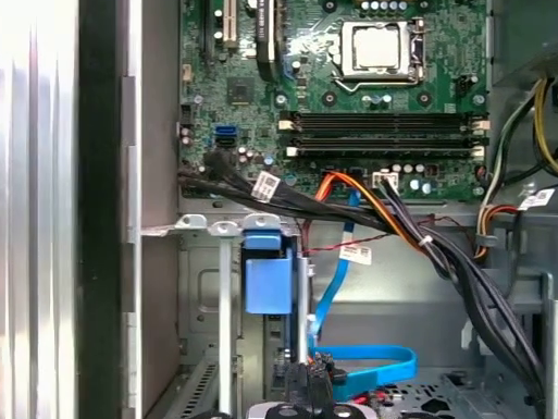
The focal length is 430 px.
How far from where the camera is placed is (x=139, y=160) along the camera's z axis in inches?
7.79

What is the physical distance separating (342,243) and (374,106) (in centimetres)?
12.1

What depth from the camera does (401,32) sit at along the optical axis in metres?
0.337

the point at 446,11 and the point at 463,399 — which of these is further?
the point at 446,11

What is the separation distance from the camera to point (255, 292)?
0.676 ft

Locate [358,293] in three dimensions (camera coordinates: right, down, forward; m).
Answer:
(0.067, 0.071, 0.362)

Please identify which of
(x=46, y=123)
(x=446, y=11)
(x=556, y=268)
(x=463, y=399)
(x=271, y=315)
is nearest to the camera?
(x=271, y=315)

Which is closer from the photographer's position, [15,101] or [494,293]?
[494,293]

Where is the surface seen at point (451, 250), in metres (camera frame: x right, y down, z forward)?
(0.114, 0.027, 0.282)

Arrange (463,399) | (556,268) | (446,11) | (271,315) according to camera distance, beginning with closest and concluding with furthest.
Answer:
(271,315) < (556,268) < (463,399) < (446,11)

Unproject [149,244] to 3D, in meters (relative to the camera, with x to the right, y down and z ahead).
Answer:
(-0.088, 0.024, 0.292)

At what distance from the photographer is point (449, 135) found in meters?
0.336

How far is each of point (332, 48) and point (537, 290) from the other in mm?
254

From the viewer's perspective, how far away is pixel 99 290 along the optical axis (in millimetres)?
191

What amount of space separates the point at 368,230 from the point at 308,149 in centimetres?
7.3

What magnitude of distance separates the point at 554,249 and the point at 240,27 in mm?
272

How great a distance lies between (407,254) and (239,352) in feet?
0.653

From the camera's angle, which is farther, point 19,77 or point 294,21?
point 19,77

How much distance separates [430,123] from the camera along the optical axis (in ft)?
1.097

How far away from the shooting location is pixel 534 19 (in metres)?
0.289

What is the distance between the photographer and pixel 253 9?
0.339 metres

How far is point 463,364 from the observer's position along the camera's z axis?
35.7 centimetres
